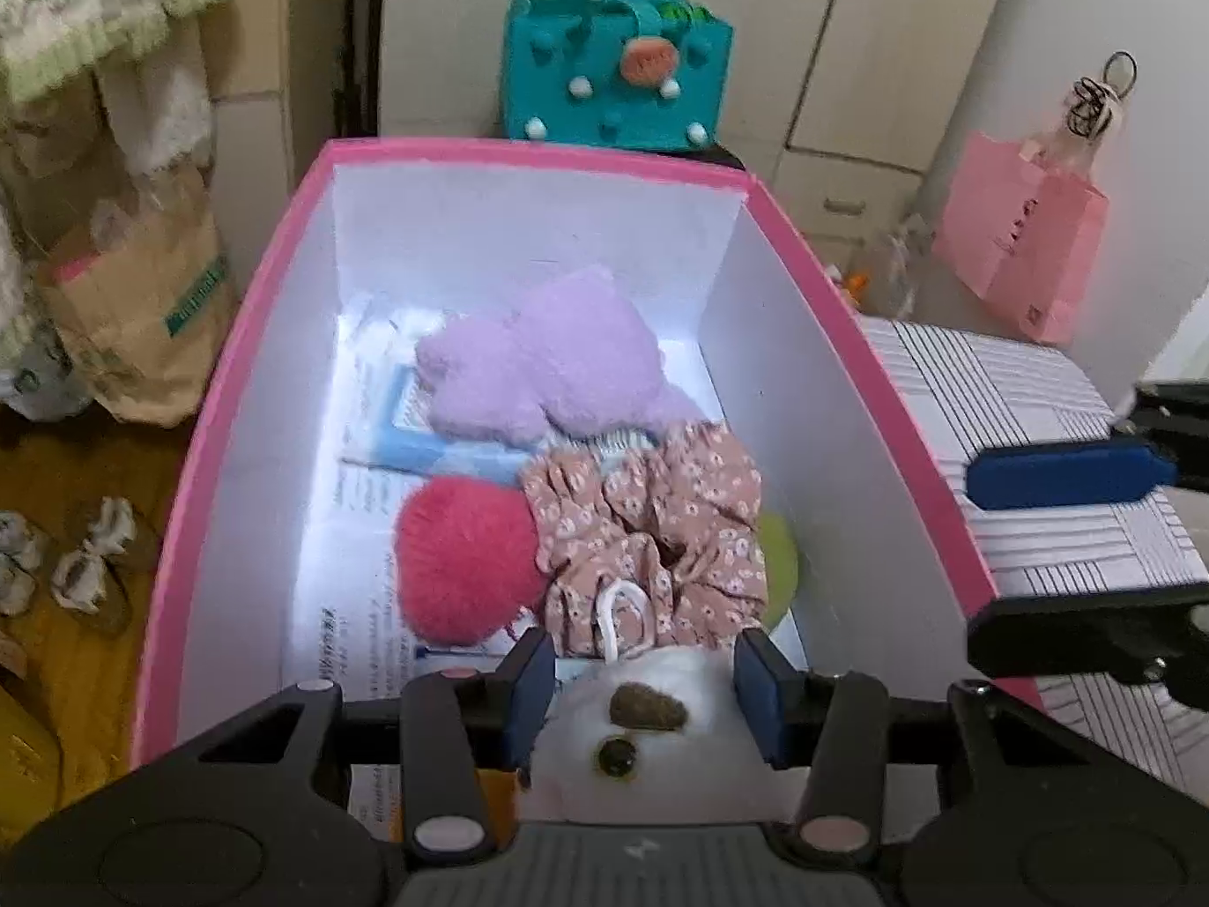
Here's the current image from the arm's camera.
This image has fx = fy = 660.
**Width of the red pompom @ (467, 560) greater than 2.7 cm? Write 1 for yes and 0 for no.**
1

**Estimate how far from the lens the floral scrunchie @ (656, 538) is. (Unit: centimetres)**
22.8 cm

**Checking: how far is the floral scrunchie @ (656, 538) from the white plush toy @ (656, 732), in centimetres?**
10.2 cm

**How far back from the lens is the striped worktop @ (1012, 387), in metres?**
0.439 m

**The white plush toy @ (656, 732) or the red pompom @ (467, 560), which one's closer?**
The white plush toy

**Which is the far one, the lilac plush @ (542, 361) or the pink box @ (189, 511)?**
The lilac plush

